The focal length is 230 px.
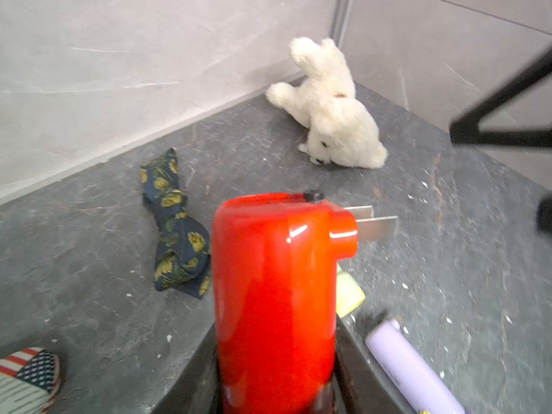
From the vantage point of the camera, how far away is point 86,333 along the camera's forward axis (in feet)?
0.821

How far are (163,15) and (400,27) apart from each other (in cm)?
50.1

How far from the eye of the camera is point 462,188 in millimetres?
418

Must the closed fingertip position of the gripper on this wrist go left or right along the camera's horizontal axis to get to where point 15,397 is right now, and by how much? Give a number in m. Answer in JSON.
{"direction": "left", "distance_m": 0.214}

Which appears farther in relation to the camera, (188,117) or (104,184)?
(188,117)

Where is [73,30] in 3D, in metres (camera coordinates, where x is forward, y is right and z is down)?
(0.294, -0.265, -0.215)

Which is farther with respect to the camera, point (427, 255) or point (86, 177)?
point (86, 177)

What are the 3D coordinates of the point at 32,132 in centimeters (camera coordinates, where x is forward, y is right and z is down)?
(32.7, -34.8, -9.9)

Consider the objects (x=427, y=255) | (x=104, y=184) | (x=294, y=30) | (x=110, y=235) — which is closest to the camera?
(x=110, y=235)

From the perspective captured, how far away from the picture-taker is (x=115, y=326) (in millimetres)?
256

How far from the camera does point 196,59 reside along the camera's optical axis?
421 millimetres

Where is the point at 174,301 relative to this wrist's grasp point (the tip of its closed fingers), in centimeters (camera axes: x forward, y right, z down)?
(17.7, -11.9, 5.5)

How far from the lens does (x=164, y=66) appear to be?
0.391 meters

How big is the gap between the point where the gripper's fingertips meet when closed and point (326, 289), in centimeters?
4.6

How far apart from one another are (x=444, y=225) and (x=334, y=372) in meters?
0.392

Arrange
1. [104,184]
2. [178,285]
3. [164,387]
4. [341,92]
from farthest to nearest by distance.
[341,92]
[104,184]
[178,285]
[164,387]

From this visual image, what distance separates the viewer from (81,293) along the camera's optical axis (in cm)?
27.1

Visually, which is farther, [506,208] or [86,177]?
[506,208]

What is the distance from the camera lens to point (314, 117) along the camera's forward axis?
0.348 meters

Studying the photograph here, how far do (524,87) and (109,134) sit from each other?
51.0 cm

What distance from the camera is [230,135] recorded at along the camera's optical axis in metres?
0.445

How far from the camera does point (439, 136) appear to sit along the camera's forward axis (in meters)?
0.502

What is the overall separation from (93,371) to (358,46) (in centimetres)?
76.2

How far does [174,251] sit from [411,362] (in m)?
0.268

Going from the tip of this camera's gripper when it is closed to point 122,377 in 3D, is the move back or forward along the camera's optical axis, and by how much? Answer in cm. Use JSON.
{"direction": "forward", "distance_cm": 13.6}

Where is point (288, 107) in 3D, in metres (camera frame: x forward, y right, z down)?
(0.433, 0.025, -0.177)

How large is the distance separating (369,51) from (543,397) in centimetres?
65.5
